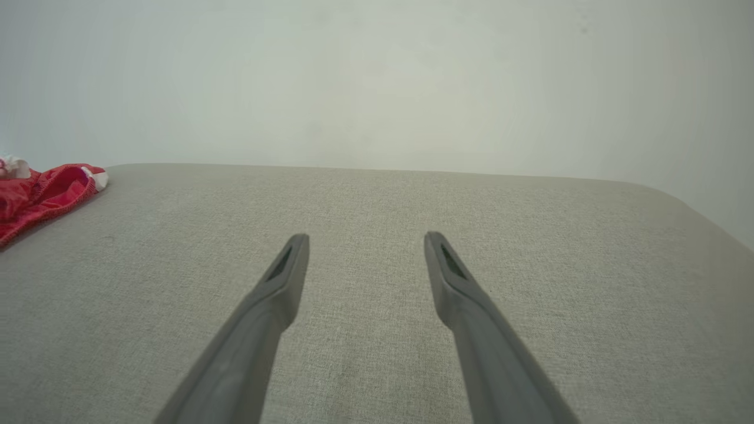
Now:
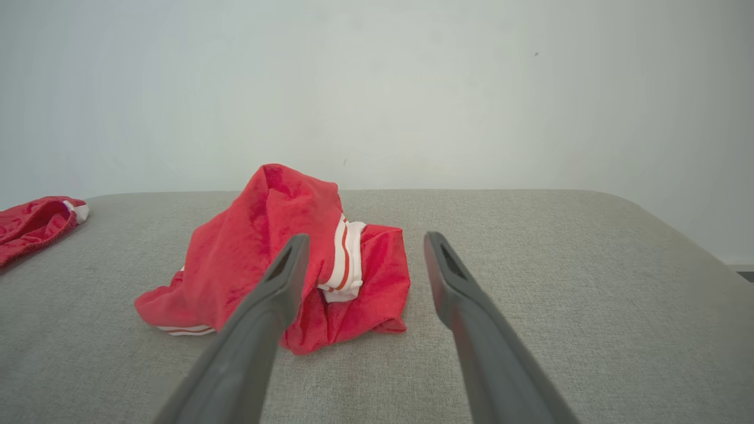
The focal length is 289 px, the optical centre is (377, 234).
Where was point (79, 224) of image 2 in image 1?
[98, 191]
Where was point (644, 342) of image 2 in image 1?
[696, 350]
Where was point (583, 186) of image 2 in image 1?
[619, 178]
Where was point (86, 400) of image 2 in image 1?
[102, 373]
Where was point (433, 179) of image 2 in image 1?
[460, 162]
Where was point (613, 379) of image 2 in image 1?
[664, 388]
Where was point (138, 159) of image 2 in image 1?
[157, 129]
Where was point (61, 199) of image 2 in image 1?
[79, 165]
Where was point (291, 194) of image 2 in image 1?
moved
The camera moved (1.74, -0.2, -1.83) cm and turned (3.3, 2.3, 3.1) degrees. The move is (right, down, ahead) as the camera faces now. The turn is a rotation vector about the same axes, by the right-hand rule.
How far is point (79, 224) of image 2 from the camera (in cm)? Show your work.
Match in image 1: (98, 191)
Lens distortion: too large to triangulate
Depth ~ 42.3 cm
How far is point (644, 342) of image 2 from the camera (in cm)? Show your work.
Match in image 1: (696, 350)
Lens distortion: too large to triangulate
Depth ~ 21.6 cm
